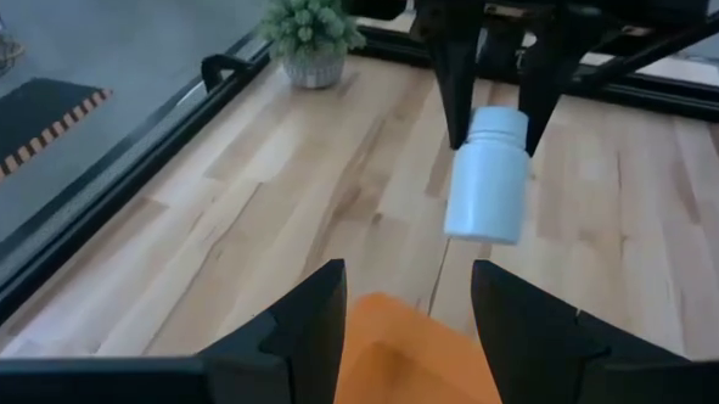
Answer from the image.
Estimate the distance that separates the point at 655,28 and the basket at 406,358. I need it in centimeters.
29.1 centimetres.
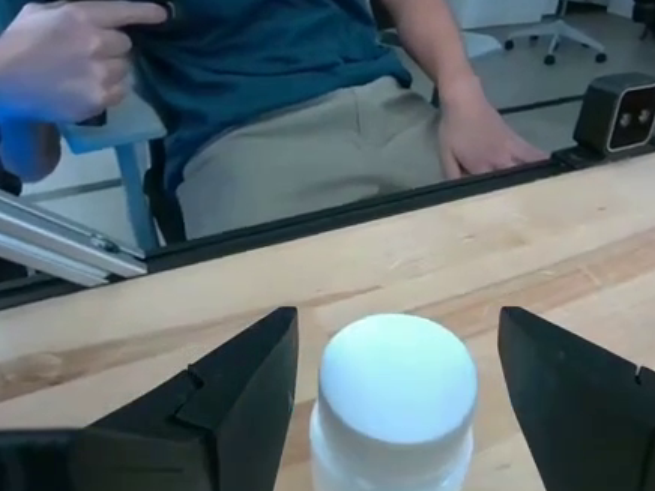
Estimate the distance that separates the point at 123,298 and the upright pill bottle at 394,406. I need it in centimeters.
16.8 centimetres.
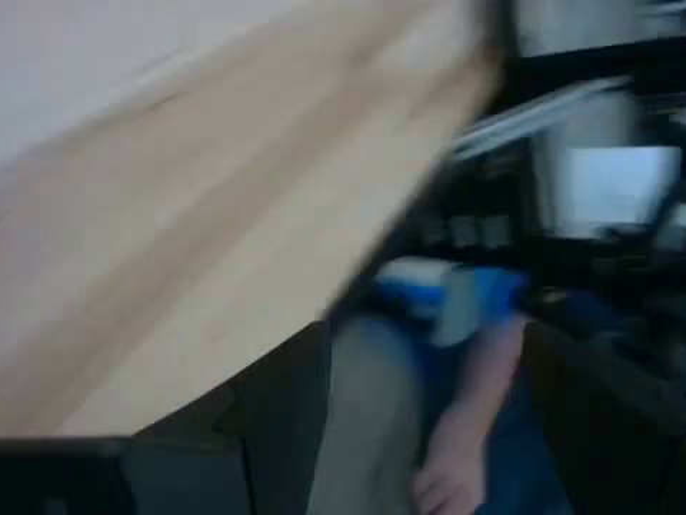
Estimate the distance that separates the point at 67,359 and the point at 599,488. I need it in centimeters.
15.6 centimetres.
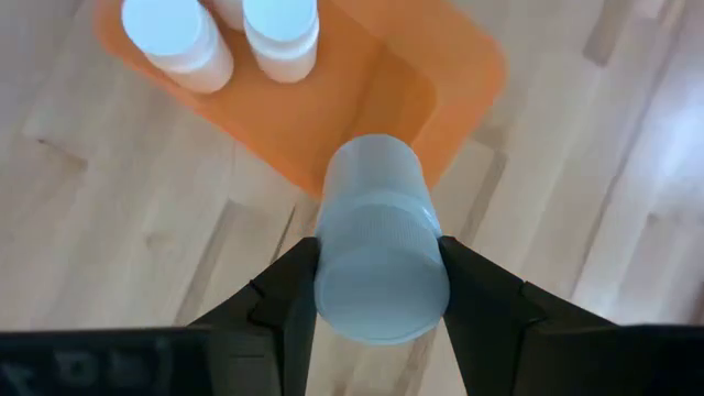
Estimate the distance that separates the point at 517,309 and the pill bottle at 380,248. I need it in centimeters.
3.4 centimetres.
